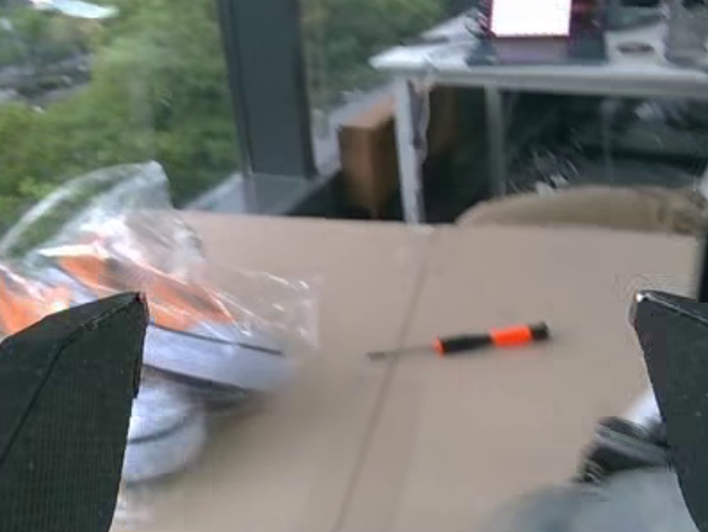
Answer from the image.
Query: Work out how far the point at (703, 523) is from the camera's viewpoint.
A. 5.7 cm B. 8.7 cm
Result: B
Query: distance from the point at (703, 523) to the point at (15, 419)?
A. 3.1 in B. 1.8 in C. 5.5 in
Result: A
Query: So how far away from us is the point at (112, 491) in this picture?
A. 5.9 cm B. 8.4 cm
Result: B
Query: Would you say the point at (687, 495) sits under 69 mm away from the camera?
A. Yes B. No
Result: B
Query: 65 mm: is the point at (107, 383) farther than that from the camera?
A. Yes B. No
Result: A
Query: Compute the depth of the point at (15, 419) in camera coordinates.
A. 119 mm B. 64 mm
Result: B
